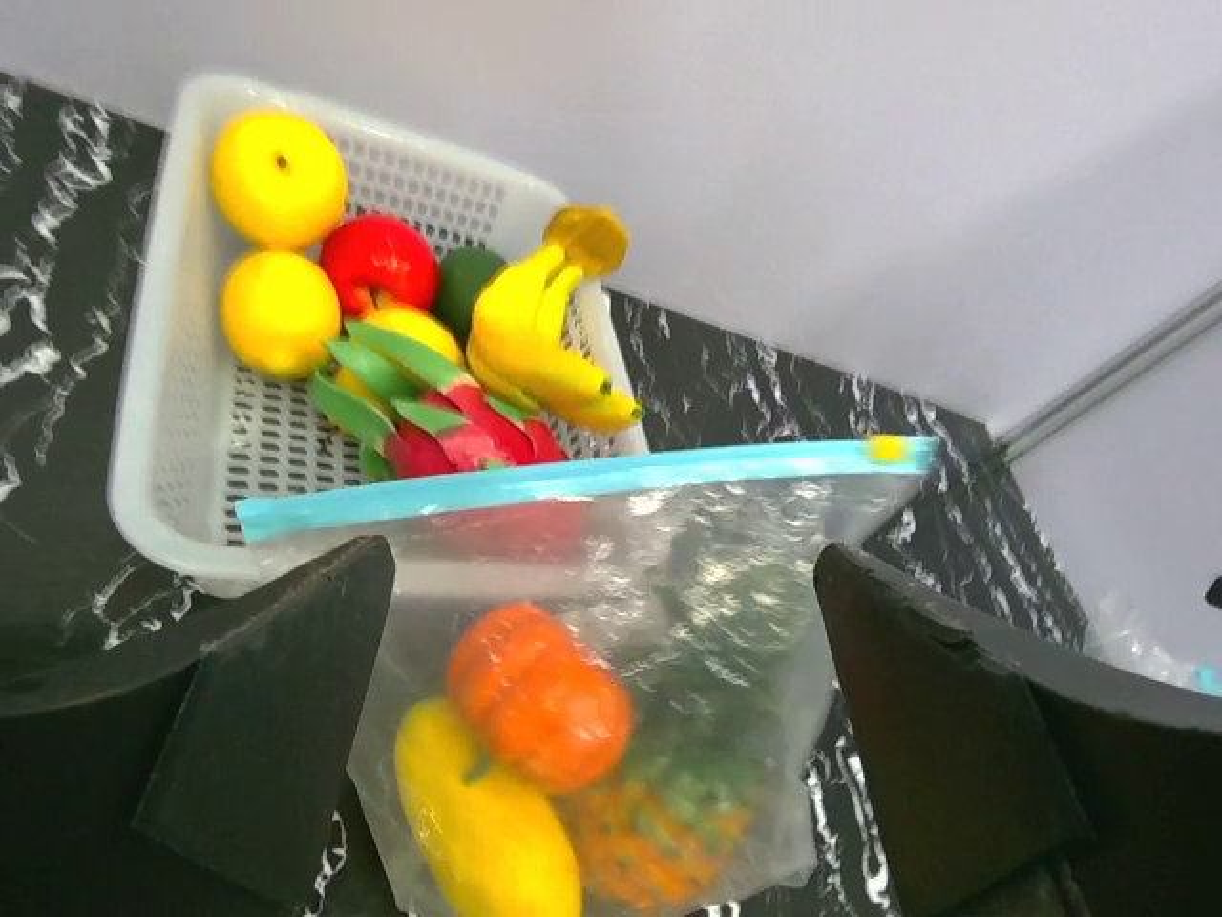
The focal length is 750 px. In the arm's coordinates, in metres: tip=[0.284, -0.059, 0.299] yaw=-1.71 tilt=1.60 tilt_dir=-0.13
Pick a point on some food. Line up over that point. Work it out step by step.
Food: at (541, 698)
Where the gripper would land: (314, 877)
Gap right in the picture ≈ 0.051 m
Gap up in the picture ≈ 0.046 m
Picture right, in the arm's axes = (cos(yaw), sin(yaw)) = (cos(-1.71), sin(-1.71)) = (-0.139, -0.990)
Picture up, in the arm's axes = (-sin(yaw), cos(yaw)) = (0.990, -0.139)
Move = gap right × picture right + gap up × picture up = 0.051 × (-0.139, -0.990) + 0.046 × (0.990, -0.139) = (0.038, -0.057) m
New position = tip + move = (0.284, -0.059) + (0.038, -0.057) = (0.322, -0.116) m
Distance to move = √(0.038² + (-0.057)²) = 0.069 m
Lined up before moving (within 0.02 m)? 0.069 ≥ 0.02, so no
